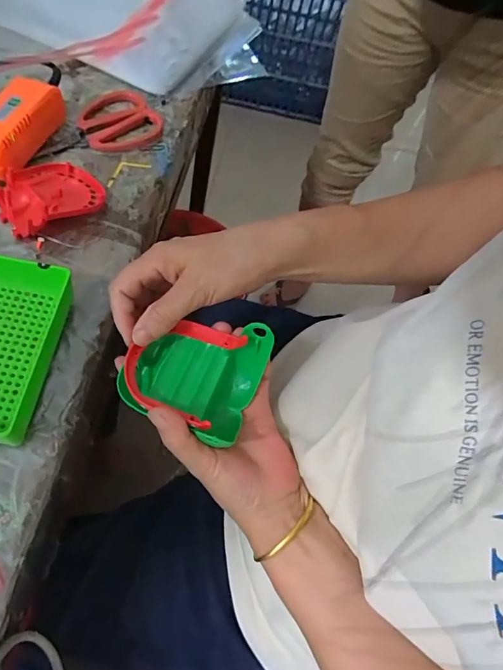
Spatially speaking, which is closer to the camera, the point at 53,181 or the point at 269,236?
the point at 269,236

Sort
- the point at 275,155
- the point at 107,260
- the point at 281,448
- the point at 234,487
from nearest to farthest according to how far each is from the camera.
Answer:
the point at 234,487
the point at 281,448
the point at 107,260
the point at 275,155

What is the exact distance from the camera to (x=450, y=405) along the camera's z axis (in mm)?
204

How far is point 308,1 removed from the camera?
4.567 ft

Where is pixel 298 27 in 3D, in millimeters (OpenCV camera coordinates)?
(112, -947, 1465)

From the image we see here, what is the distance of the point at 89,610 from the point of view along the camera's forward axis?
33.6 centimetres

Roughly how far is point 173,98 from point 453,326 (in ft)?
1.437

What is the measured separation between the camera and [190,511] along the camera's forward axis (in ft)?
1.328

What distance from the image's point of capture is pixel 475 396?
198mm

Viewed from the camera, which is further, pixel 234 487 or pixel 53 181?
pixel 53 181

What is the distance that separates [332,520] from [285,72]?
1.614m

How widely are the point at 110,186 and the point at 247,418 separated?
284 mm

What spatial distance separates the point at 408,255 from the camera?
1.149 ft

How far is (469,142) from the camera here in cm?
71.3

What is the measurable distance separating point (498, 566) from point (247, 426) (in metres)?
0.184

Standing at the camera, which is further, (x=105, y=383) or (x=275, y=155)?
(x=275, y=155)

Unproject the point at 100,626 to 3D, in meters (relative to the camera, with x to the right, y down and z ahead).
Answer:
(-0.143, 0.277, 0.334)

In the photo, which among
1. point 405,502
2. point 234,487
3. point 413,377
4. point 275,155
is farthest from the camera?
point 275,155

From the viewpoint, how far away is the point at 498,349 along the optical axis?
0.199 metres

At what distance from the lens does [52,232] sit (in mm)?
384

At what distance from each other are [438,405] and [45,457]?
267 millimetres

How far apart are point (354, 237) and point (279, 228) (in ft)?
0.213

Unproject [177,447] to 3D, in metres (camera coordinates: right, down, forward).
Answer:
(-0.052, 0.078, 0.260)
